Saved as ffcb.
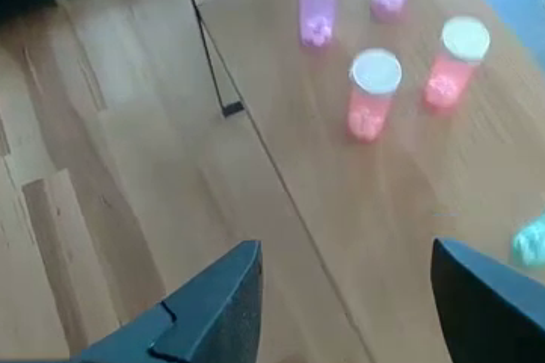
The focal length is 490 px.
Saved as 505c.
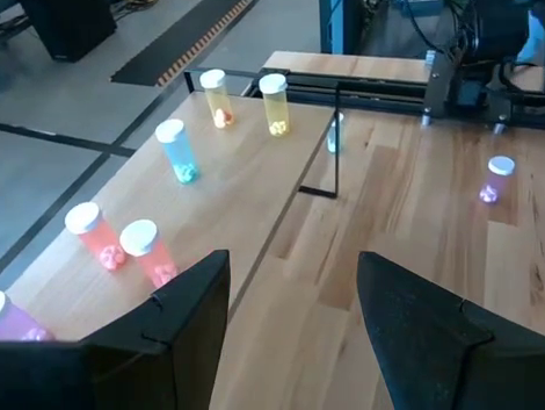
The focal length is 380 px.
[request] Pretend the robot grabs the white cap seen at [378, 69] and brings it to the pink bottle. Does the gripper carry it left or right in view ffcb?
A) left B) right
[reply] B
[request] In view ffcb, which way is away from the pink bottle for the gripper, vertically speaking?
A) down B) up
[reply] A
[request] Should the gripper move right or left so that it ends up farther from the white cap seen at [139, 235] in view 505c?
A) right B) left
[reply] A
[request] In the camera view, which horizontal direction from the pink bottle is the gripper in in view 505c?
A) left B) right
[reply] B
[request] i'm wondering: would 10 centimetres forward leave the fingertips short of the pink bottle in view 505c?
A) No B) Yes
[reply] B
